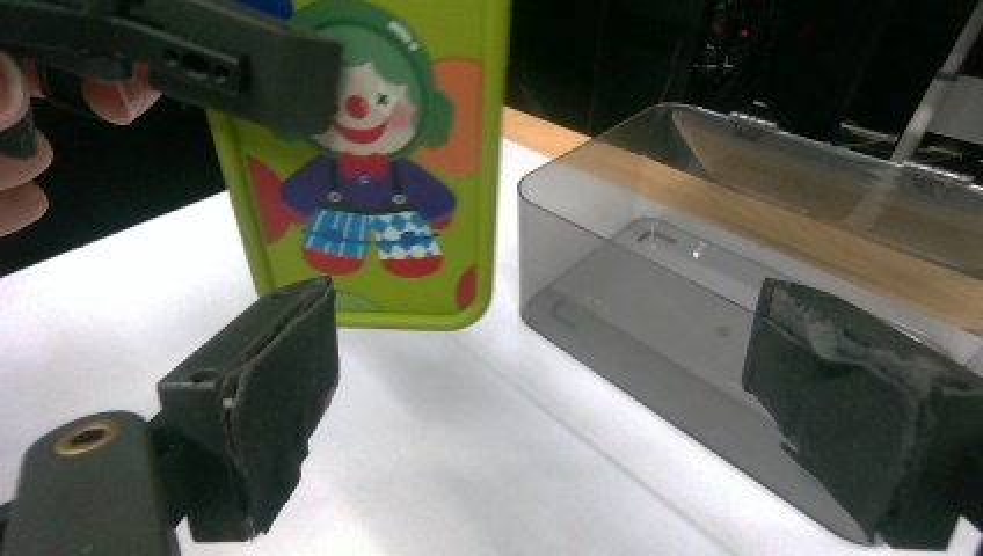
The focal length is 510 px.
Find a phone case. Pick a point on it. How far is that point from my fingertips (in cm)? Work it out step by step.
Where the fingertips would meet: pixel (530, 316), depth ~ 11.2 cm
Phone case: pixel (362, 200), depth ~ 14.1 cm
Ahead = object depth - fingertip depth = 14.1 - 11.2 = 2.9 cm
Right of the fingertips ~ -4.4 cm
Down from the fingertips ~ -3.0 cm
Straight-line distance = sqrt(ahead**2 + right**2 + down**2) = sqrt(2.9**2 + (-4.4)**2 + (-3.0)**2) = 6.1 cm
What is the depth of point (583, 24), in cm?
148.5
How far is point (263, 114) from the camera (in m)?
0.12
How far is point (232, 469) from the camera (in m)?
0.06
